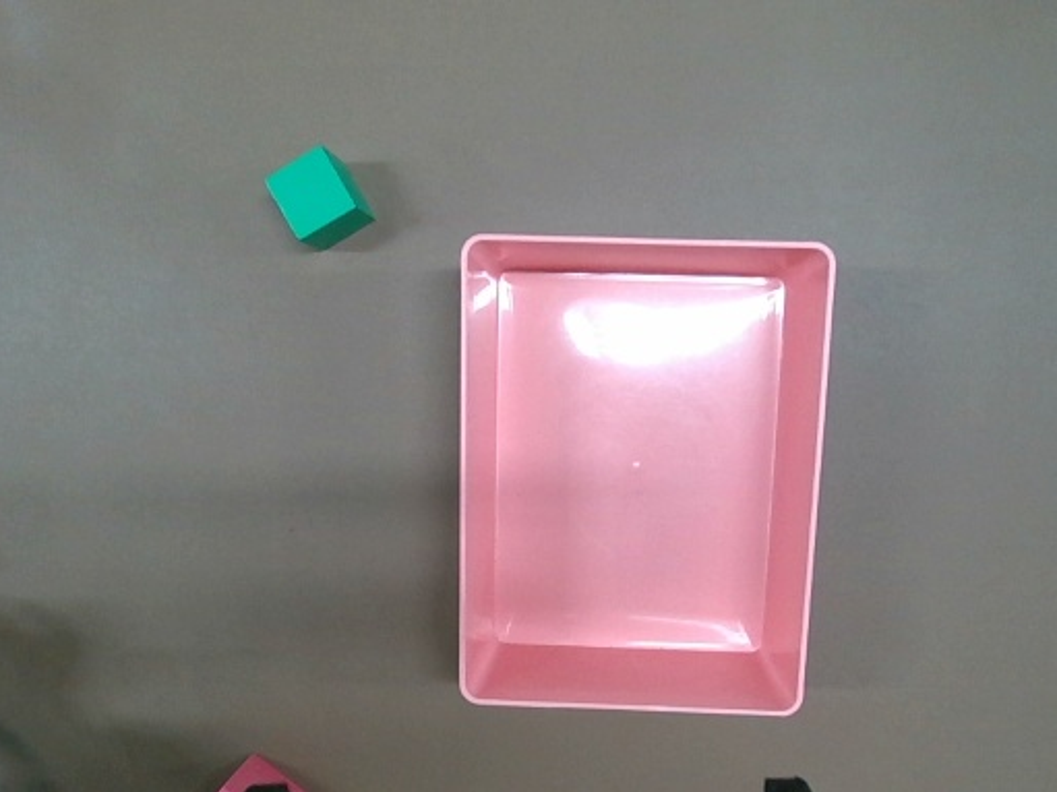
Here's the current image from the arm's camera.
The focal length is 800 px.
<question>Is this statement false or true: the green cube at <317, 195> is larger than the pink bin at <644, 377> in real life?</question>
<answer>False.</answer>
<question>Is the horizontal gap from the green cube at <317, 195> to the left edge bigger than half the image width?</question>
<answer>No.</answer>
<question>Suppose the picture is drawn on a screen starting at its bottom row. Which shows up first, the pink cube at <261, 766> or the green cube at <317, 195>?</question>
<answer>The pink cube.</answer>
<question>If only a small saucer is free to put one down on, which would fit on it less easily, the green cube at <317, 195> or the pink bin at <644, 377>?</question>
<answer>The pink bin.</answer>
